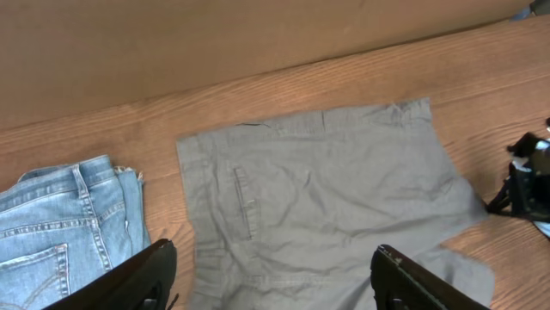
Should the jaws be shifted right to match up with the grey garment at column 315, row 185? Answer yes or no.
=> yes
Left or right: which way must the jaws travel to line up with the light-blue garment at column 73, row 231?
=> left
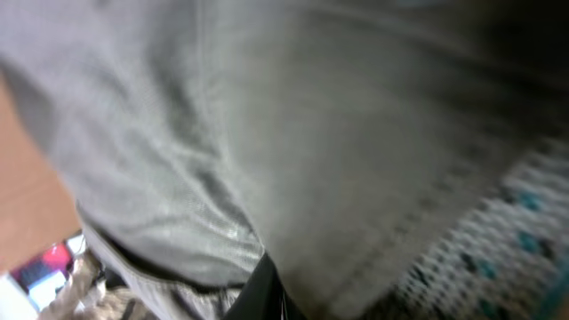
Should the jaws be shifted right to match up with the grey garment at column 232, row 116? Answer yes or no.
=> no
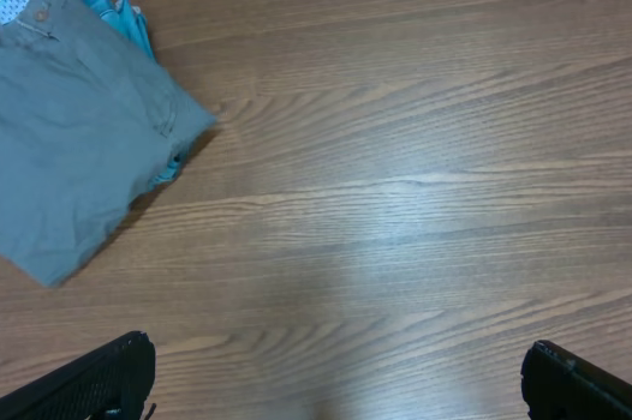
Should the jaws be shifted right to match up with the grey garment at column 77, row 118? Answer yes or no.
=> no
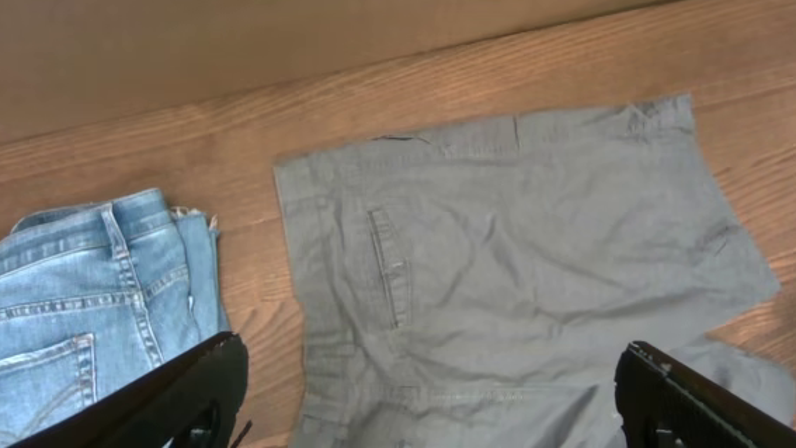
Should the jaws be shifted right to match up with the light-blue garment at column 104, row 302? Answer yes or no.
=> no
